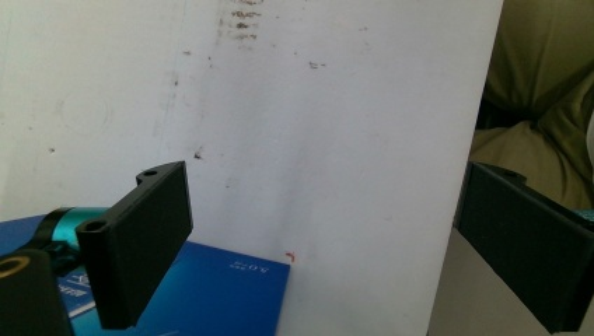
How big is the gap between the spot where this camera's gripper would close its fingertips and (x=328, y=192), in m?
0.186

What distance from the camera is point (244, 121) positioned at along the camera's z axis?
11.82 inches

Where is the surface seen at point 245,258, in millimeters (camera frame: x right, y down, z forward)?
(-50, 87, 294)

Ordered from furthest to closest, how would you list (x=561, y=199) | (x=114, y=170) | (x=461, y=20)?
(x=561, y=199)
(x=114, y=170)
(x=461, y=20)

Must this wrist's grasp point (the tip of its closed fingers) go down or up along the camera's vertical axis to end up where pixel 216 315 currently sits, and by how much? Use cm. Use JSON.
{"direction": "down", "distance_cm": 9.1}

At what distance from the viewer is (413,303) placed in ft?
0.972

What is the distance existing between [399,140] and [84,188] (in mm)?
322

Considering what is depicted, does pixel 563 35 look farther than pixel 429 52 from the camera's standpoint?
Yes

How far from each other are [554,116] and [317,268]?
15.13 inches

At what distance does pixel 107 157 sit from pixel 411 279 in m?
0.329

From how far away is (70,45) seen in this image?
0.309 metres

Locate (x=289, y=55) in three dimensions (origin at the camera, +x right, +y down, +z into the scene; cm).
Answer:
(-0.8, -11.0, 29.6)

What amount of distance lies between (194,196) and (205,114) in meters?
0.083

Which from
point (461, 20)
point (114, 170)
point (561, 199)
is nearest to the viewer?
point (461, 20)

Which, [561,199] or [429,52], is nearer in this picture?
[429,52]

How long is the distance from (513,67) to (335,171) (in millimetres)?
326

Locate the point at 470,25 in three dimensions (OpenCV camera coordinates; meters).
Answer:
(0.163, -0.135, 0.285)

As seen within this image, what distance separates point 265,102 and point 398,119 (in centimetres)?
13.0

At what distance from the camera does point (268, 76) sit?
298 millimetres

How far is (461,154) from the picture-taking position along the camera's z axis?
29.0 centimetres

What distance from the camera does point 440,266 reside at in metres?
0.295

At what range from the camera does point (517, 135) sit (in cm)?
42.9

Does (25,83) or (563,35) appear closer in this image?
(25,83)

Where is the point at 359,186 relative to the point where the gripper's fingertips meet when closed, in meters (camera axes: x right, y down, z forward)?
(0.051, 0.011, 0.182)

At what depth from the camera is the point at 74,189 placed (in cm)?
31.3

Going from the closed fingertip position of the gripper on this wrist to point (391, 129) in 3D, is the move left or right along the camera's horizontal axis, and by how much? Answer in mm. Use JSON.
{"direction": "right", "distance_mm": 81}

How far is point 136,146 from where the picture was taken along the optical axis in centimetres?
30.7
